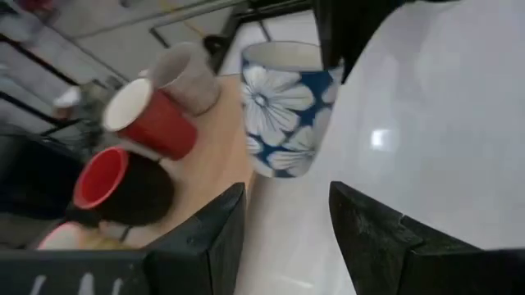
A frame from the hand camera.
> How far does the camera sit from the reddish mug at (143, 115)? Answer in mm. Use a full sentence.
Looking through the camera, the reddish mug at (143, 115) is about 363 millimetres away.
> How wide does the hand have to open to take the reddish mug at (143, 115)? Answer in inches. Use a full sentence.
To fit around the reddish mug at (143, 115), the fingers should spread 3.2 inches.
